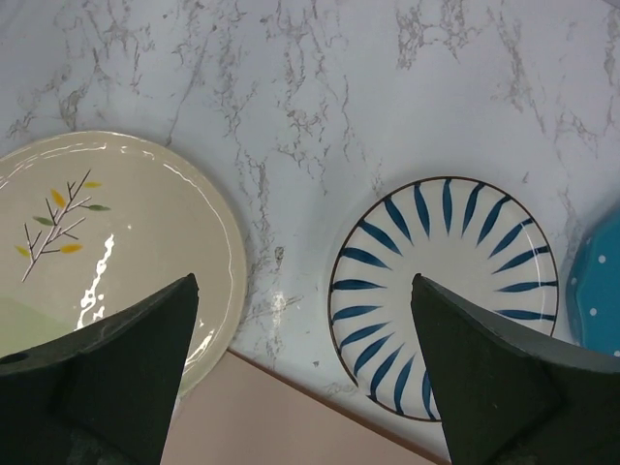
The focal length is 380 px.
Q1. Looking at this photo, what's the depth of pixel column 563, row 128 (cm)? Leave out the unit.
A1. 34.0

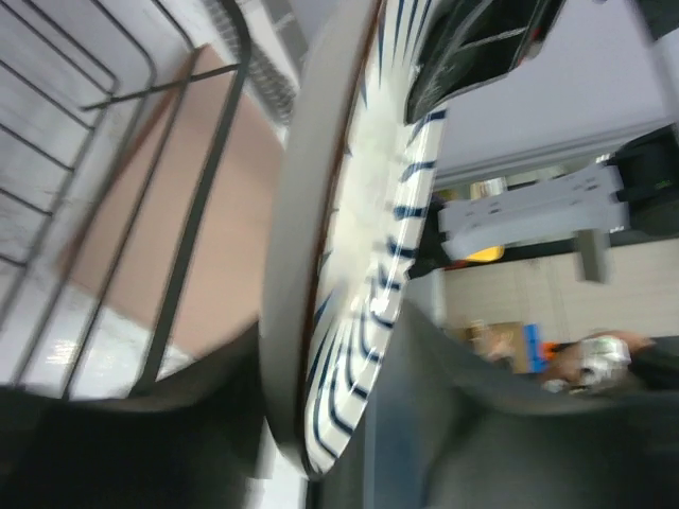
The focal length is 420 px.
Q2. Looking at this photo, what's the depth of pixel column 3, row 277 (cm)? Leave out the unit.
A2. 21.2

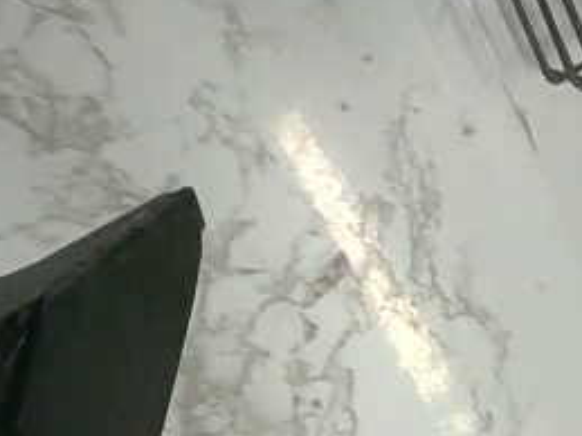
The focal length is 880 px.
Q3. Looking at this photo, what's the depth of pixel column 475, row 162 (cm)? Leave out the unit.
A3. 38.8

